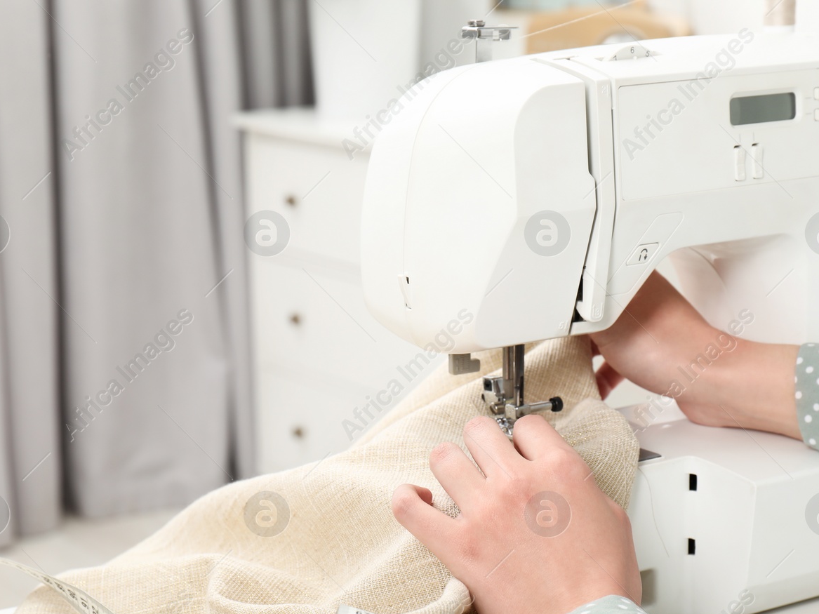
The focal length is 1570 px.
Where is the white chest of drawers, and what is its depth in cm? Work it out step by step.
Location: (310, 294)
Opposite edges: (297, 109), (323, 456)
Span in the image = sqrt((323 - 297)^2 + (456 - 109)^2) = 348 px
Real span: about 62.0 cm
Depth = focal length * real span / span in the image = 1570 * 62.0 / 348 = 279.7 cm
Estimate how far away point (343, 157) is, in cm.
261.3
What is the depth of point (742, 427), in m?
1.374
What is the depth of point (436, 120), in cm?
125.7
